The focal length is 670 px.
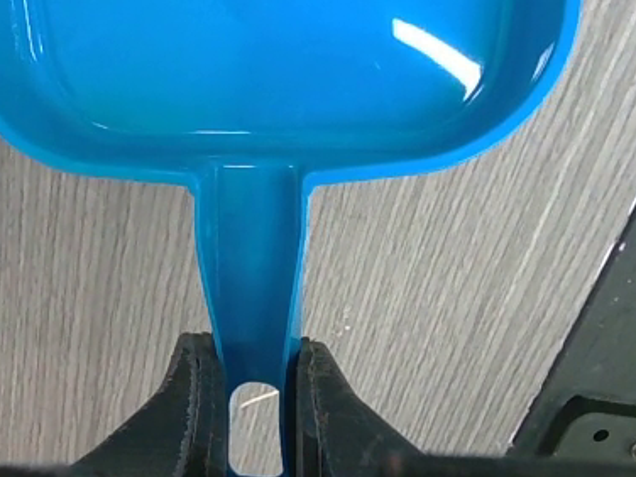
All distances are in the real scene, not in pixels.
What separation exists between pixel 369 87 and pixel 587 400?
0.183 metres

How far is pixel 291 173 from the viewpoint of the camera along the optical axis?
11.9cm

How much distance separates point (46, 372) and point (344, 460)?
172 millimetres

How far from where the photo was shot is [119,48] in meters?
0.126

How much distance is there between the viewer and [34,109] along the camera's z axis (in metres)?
0.123

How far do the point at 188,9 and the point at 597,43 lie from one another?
12.8 cm

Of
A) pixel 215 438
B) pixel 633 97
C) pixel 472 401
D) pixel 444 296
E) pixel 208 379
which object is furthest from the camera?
pixel 472 401

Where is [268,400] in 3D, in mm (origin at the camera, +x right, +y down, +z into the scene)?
(-18, 58, 236)

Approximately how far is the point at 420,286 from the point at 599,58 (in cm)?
8.7

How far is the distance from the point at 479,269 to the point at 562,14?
117mm

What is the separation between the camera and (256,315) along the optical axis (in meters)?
0.126

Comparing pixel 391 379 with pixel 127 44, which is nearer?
pixel 127 44

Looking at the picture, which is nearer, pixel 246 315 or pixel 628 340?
pixel 246 315

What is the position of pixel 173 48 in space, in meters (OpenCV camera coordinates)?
(-0.028, -0.036, 0.127)

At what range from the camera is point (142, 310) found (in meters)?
0.215

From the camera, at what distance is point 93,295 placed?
0.210m

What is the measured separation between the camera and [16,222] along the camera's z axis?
0.196 meters

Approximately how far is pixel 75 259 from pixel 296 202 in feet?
0.365

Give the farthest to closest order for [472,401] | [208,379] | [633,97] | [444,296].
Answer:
[472,401], [444,296], [633,97], [208,379]

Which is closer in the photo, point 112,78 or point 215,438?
point 215,438

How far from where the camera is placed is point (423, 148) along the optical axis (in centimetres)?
12.7

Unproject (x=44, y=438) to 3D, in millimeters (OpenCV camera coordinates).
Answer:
(-99, 73, 231)

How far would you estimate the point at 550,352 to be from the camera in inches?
9.65
